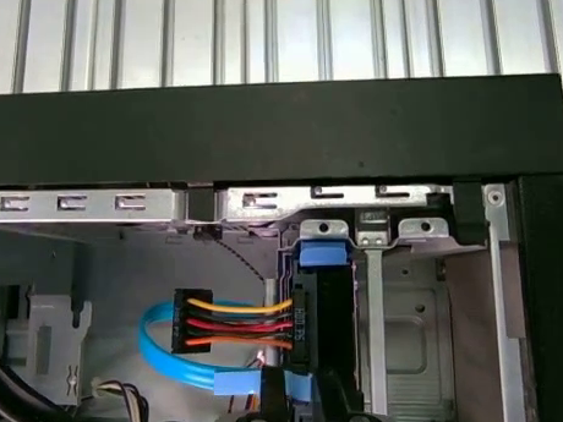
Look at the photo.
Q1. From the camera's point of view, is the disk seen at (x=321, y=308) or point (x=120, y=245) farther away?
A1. Point (x=120, y=245) is further away.

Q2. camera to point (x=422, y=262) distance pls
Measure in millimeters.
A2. Depth: 322 mm.

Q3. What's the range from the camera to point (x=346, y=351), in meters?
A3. It's roughly 0.174 m from the lens.

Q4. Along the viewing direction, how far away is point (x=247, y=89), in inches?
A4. Its depth is about 6.7 in.

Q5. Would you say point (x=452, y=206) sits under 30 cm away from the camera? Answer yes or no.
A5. yes

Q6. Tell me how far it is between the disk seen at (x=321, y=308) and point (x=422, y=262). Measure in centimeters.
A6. About 16.6 cm, straight-line.

